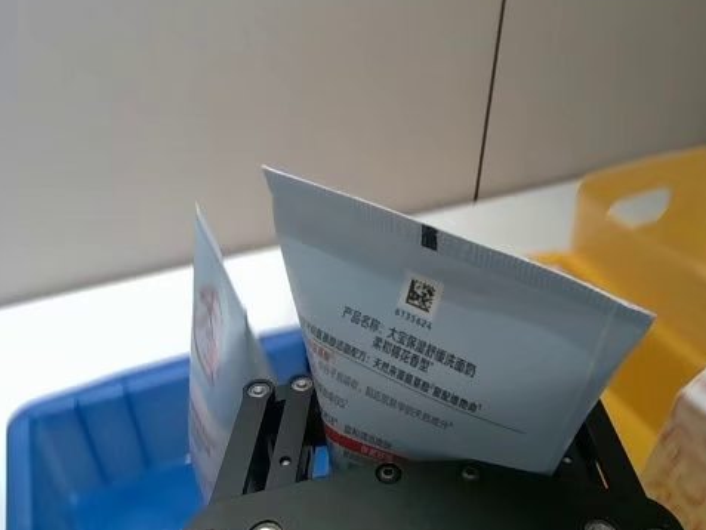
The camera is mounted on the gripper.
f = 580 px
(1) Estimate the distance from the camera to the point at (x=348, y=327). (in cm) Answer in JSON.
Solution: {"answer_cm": 12.7}
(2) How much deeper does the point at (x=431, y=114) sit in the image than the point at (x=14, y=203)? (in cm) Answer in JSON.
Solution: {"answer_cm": 12.5}
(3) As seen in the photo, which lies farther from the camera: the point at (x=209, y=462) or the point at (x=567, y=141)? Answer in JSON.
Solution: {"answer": "point at (x=567, y=141)"}
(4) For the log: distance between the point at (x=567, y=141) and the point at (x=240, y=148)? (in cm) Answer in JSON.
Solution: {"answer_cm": 38.1}
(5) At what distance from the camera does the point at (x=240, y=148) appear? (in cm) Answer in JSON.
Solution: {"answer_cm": 44.6}
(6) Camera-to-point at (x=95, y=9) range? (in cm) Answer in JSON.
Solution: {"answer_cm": 34.9}
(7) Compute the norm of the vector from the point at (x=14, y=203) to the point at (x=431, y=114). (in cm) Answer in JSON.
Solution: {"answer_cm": 32.9}
